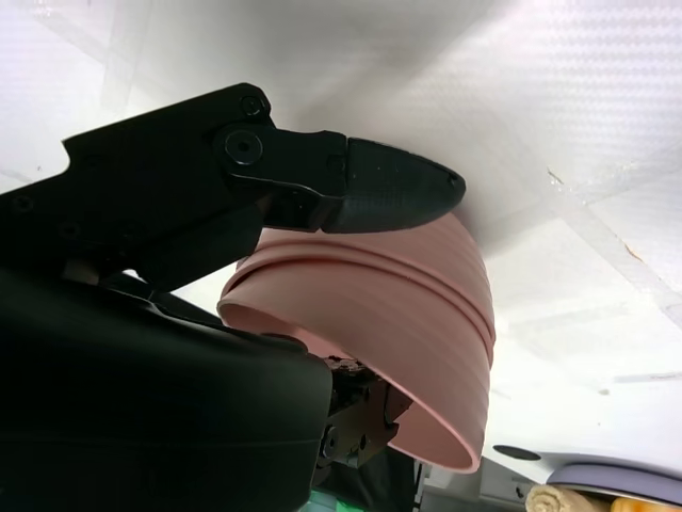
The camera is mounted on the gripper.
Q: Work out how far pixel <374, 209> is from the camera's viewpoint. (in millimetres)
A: 101 millimetres
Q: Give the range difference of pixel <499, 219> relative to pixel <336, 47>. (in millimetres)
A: 48 millimetres
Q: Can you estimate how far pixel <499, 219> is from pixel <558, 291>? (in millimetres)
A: 65 millimetres
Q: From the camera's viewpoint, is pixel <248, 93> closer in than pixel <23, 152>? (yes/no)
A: yes
